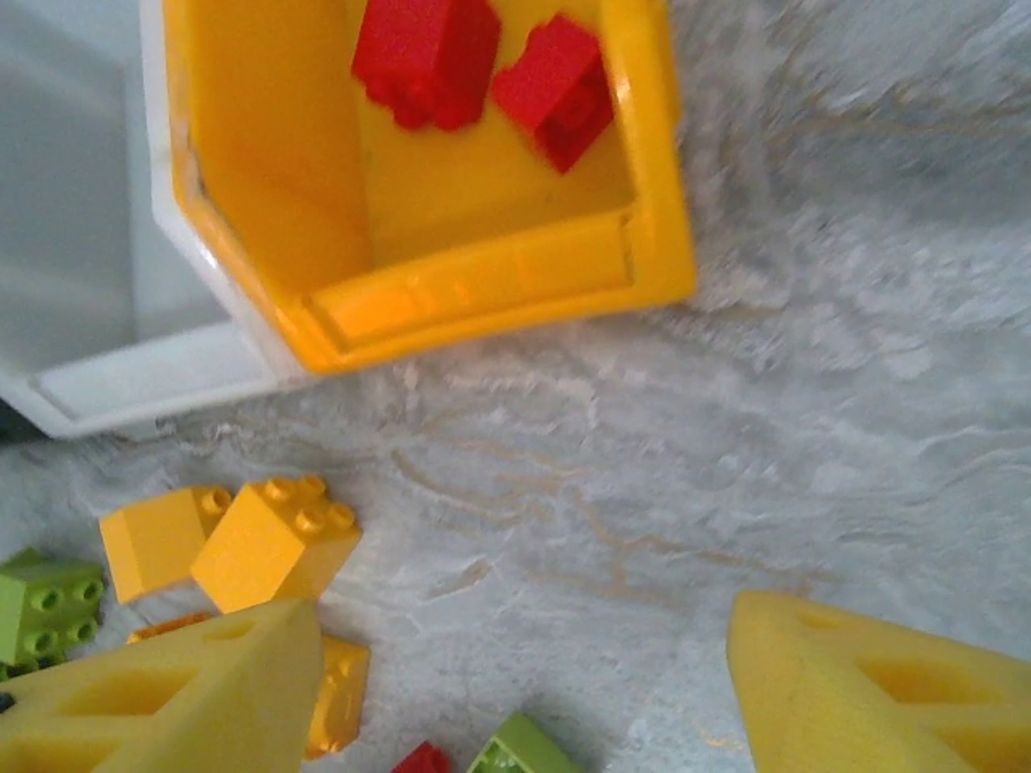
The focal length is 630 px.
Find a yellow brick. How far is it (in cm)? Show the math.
Position in the image: (155, 538)
Opposite edges: (157, 497), (184, 578)
Span in the image = sqrt((184 - 157)^2 + (578 - 497)^2) = 85 px
Actual span: about 3.1 cm
Distance from the camera = focal length * actual span / span in the image = 630 * 3.1 / 85 = 23.0 cm
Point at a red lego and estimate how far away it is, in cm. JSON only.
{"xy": [427, 52], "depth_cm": 18.8}
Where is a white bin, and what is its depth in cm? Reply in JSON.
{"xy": [81, 232], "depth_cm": 25.2}
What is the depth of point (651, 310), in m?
0.20
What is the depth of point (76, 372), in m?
0.22
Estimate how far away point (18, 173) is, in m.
0.23
